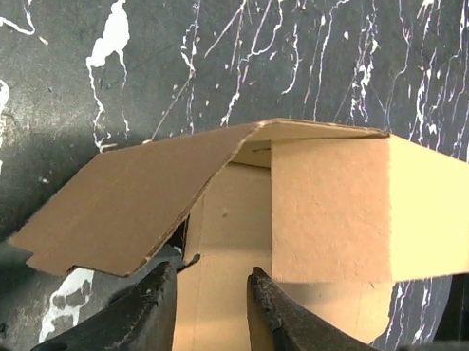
please estimate depth for the box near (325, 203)
Measure in centimeters.
13.0

If you want to line up with the box, is it a left or a right move?
right

